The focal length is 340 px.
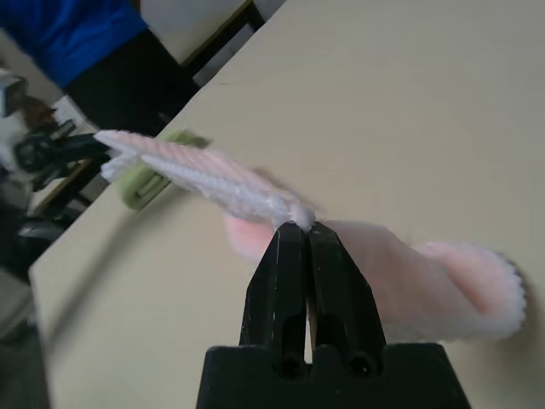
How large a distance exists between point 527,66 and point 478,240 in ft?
0.664

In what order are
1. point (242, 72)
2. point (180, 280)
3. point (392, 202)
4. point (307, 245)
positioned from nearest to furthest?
1. point (307, 245)
2. point (392, 202)
3. point (180, 280)
4. point (242, 72)

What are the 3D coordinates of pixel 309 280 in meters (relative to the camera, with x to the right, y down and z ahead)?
(0.012, 0.022, 0.097)

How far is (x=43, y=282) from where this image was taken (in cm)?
62.2

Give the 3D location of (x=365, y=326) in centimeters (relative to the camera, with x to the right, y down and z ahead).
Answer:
(2.2, 2.8, 7.6)

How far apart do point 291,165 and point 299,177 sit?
0.032m

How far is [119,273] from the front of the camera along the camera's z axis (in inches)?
19.08

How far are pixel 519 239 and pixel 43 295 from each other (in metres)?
0.684

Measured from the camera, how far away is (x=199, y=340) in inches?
12.46

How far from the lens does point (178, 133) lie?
0.590m

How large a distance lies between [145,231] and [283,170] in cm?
25.3

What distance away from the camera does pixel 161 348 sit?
1.109 ft

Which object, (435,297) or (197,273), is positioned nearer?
(435,297)

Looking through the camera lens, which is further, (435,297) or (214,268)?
(214,268)

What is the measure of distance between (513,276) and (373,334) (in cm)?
17.9

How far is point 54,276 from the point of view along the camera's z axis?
2.002ft

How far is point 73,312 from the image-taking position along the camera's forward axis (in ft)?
1.592

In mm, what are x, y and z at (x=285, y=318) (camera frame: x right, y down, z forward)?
(4, 26, 78)

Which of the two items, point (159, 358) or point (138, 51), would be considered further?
point (138, 51)

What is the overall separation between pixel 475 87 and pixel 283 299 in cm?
35.8

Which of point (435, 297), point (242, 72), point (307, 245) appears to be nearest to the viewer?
point (307, 245)

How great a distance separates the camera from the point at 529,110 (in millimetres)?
285

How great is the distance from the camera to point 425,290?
0.162 m
